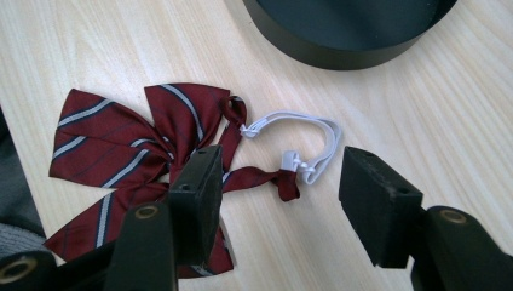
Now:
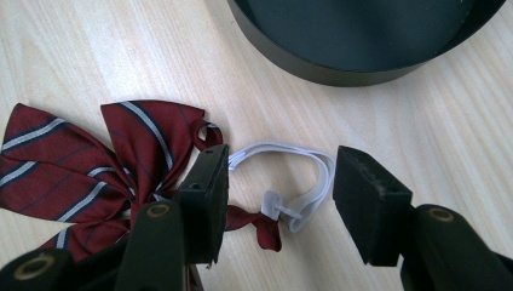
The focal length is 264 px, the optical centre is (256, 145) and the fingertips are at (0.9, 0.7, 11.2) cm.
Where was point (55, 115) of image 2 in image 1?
[104, 97]
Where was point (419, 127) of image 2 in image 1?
[404, 101]
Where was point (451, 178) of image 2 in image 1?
[435, 141]
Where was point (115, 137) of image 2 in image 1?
[156, 113]
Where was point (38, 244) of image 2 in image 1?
[83, 208]
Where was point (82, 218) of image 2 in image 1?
[125, 183]
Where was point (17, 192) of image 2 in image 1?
[69, 162]
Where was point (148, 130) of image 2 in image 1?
[184, 106]
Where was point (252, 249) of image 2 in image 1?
[272, 204]
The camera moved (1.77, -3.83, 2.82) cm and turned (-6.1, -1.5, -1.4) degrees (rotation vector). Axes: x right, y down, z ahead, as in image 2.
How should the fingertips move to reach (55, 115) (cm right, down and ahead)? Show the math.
In image 1: (104, 97)
Lens distortion: small
Without the rotation = (104, 97) rotated by (6.1, 1.5, 1.4) degrees = (111, 65)
Parallax in x = 111 − 55 = 56 px
Pixels from centre = 111 − 256 = -145 px
Depth = (focal length × move right − pixels from centre × move ahead) ÷ parallax = (264 × 1.77 − (-145) × 2.82) ÷ 56 = (467.28 − (-408.9)) ÷ 56 = 876.18 ÷ 56 = 15.6 cm
Right of the camera = (x − centre x) × depth ÷ focal length = (55 − 256) × 15.6 ÷ 264 = -11.9 cm
Down from the camera = (y − centre y) × depth ÷ focal length = (115 − 145) × 15.6 ÷ 264 = -1.8 cm
Offset = (right, down, depth) − fingertips = (-11.9, -1.8, 15.6) − (0.9, 0.7, 11.2) = (-12.8, -2.5, 4.4) cm
If I closed now, would that point be between the fingertips? no
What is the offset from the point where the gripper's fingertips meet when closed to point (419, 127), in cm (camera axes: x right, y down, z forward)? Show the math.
In image 1: (404, 101)
Lens distortion: small
Without the rotation = (404, 101) rotated by (6.1, 1.5, 1.4) degrees = (418, 74)
Parallax in y = 74 − 127 = -53 px
Pixels from centre = 74 − 145 = -71 px
Depth = (focal length × move down − pixels from centre × move ahead) ÷ parallax = (264 × (-3.83) − (-71) × 2.82) ÷ (-53) = (-1011.12 − (-200.22)) ÷ (-53) = -810.9 ÷ (-53) = 15.3 cm
Right of the camera = (x − centre x) × depth ÷ focal length = (419 − 256) × 15.3 ÷ 264 = 9.4 cm
Down from the camera = (y − centre y) × depth ÷ focal length = (127 − 145) × 15.3 ÷ 264 = -1.0 cm
Offset = (right, down, depth) − fingertips = (9.4, -1.0, 15.3) − (0.9, 0.7, 11.2) = (8.5, -1.7, 4.1) cm
If I closed now, would that point be between the fingertips? no
